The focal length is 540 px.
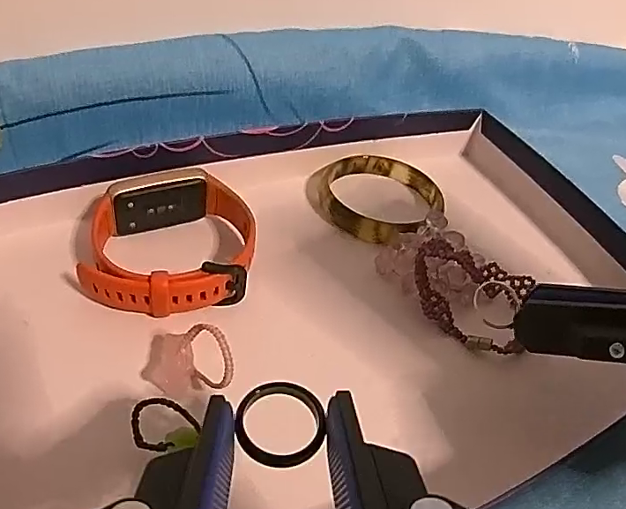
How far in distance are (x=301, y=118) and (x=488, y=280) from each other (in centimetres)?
16.2

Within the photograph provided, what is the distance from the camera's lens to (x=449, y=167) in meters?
0.302

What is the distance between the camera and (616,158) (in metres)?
0.357

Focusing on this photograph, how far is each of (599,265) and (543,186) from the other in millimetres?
54

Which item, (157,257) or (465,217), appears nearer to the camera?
(157,257)

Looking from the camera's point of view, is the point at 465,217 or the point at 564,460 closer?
the point at 564,460

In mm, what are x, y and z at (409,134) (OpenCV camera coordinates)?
(53, -65, 289)

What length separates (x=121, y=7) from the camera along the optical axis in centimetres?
26.6

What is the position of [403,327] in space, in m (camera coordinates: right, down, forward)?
(0.035, 0.028, 0.208)

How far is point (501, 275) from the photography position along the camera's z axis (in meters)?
0.226

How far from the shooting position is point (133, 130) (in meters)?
0.285

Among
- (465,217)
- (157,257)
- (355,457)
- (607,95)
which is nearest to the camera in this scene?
(355,457)

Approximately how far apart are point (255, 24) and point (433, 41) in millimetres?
130

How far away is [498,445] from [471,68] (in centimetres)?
29.0

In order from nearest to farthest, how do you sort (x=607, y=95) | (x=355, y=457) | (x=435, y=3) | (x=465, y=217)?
(x=355, y=457)
(x=465, y=217)
(x=435, y=3)
(x=607, y=95)

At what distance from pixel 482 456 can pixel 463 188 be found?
0.159 m

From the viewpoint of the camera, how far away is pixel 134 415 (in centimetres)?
15.2

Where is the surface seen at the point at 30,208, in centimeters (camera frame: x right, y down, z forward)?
(-12.1, -2.1, 21.0)

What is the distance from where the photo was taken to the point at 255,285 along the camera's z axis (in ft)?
0.698

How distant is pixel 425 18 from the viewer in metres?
0.360

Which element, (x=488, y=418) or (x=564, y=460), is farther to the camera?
(x=488, y=418)

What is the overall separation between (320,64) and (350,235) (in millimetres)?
132

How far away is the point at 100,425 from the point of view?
157mm
